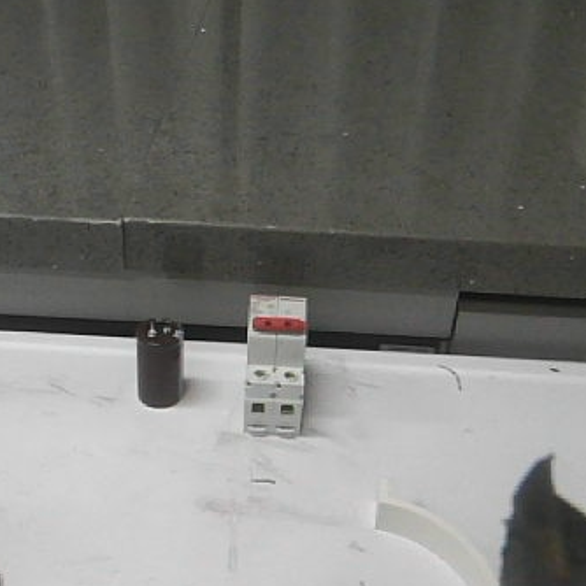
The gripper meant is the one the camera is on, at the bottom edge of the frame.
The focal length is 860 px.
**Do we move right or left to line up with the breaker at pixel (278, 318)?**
right

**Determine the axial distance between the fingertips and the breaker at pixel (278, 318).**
38.6 cm

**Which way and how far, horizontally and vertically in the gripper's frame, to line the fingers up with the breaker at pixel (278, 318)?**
2.4 cm right and 10.7 cm down

